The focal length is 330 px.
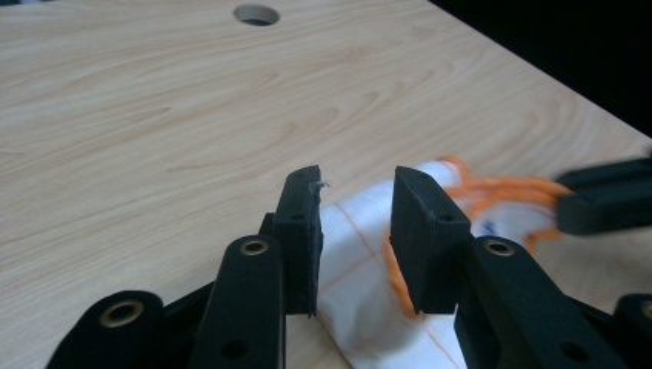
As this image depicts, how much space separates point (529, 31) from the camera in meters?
0.495

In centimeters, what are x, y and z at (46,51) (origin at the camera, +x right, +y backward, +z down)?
(-22.8, -27.0, -10.9)

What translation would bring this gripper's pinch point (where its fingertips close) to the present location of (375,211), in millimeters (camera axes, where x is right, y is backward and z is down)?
(18, -73, 7)

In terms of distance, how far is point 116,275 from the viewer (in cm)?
17.1

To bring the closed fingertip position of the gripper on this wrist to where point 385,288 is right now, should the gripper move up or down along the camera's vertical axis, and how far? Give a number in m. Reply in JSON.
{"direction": "down", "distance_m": 0.043}

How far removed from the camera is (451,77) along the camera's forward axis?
348 mm

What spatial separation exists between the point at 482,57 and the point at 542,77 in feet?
0.235

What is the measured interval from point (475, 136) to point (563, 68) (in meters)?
0.325

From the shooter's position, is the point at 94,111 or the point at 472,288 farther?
the point at 94,111

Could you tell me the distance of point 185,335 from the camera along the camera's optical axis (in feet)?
0.207

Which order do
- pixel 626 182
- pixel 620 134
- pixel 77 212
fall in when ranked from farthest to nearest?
1. pixel 620 134
2. pixel 77 212
3. pixel 626 182

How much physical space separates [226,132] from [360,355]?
173 millimetres

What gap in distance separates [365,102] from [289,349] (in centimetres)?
21.1

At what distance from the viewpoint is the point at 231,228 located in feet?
0.652

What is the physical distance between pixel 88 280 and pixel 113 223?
0.034 meters

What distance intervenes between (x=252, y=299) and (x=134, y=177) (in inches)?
7.37

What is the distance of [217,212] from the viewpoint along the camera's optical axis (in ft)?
0.668

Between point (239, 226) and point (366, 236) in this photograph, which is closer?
point (366, 236)

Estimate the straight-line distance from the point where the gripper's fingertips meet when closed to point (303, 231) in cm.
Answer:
4.1

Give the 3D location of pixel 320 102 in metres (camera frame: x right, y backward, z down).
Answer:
(-0.005, -0.286, -0.071)

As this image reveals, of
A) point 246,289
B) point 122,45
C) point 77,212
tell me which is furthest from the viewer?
point 122,45

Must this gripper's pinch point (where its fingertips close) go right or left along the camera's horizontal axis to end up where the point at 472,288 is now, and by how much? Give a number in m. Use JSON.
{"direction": "right", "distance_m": 0.022}

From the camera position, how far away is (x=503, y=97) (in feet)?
1.118

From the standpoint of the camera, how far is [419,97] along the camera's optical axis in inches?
12.38

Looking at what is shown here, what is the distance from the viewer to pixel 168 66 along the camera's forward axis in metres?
0.283

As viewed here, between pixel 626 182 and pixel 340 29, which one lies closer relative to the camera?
pixel 626 182

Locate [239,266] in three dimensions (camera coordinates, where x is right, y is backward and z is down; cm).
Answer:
(-1.7, -6.7, 1.6)
